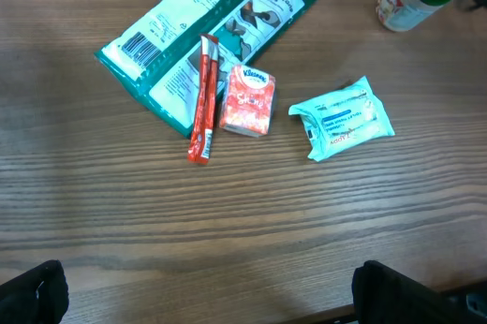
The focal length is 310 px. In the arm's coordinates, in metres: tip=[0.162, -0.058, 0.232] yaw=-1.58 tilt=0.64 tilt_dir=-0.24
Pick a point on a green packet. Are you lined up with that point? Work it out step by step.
Green packet: at (150, 57)
Spot straight below the gripper: (174, 234)
Error right in the image ≈ -0.035 m
Error up in the image ≈ 0.198 m
Image right, in the arm's axes = (cos(yaw), sin(yaw)) = (cos(-1.58), sin(-1.58)) = (-0.009, -1.000)
Image up, in the arm's axes = (-sin(yaw), cos(yaw)) = (1.000, -0.009)
Move = error right * image right + error up * image up = -0.035 * (-0.009, -1.000) + 0.198 * (1.000, -0.009) = (0.198, 0.033) m
Target = tip + move = (0.162, -0.058) + (0.198, 0.033) = (0.360, -0.025) m
Distance to move = sqrt(0.198^2 + 0.033^2) = 0.201 m
Lined up (within 0.02 m)? 0.201 >= 0.02, so no
